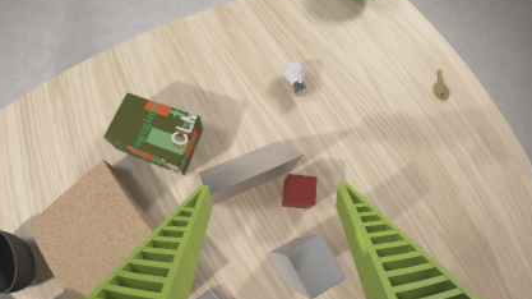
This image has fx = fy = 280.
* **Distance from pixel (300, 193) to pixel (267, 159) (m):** 0.037
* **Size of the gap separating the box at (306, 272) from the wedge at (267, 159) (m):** 0.053
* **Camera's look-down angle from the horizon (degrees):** 69
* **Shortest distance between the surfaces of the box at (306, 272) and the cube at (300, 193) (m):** 0.026
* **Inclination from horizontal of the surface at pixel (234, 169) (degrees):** 56
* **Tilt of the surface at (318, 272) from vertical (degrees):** 90
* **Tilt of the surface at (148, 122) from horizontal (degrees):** 0
